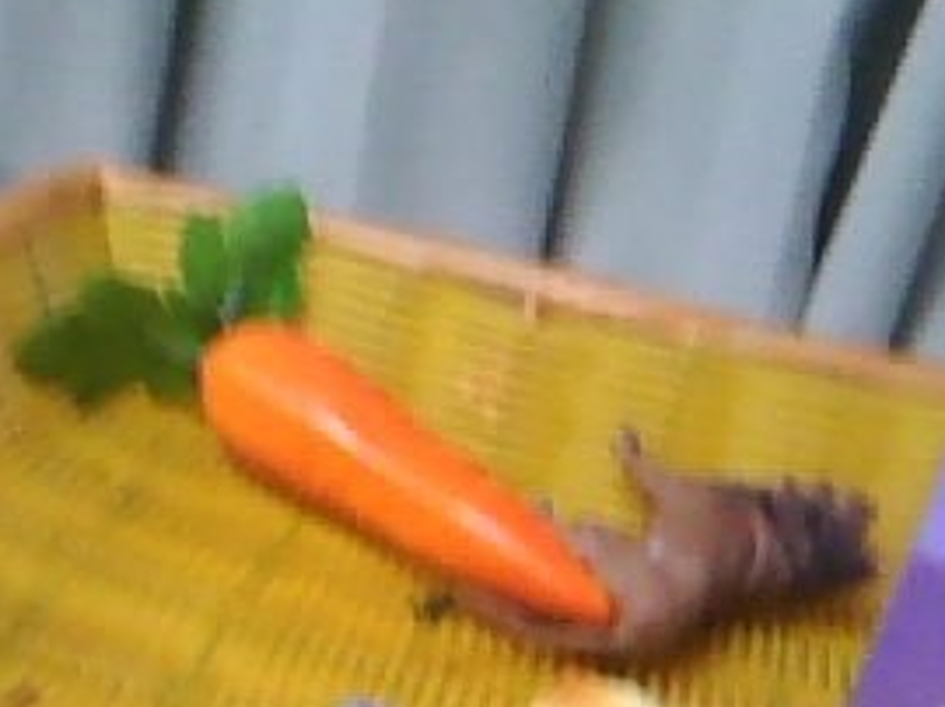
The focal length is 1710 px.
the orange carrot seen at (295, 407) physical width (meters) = 0.031
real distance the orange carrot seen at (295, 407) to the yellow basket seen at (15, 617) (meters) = 0.103
